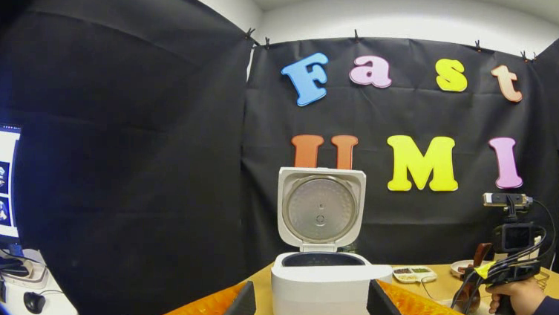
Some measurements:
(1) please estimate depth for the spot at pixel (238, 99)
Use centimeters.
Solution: 115.9 centimetres
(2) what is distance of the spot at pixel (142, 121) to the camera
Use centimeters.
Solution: 77.0 centimetres
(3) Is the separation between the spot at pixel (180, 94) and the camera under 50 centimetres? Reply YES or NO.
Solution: NO
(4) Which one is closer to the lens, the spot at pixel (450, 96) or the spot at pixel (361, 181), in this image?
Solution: the spot at pixel (361, 181)
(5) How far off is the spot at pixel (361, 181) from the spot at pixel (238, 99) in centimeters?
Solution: 83.2 centimetres
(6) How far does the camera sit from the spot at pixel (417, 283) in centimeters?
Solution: 52.6 centimetres
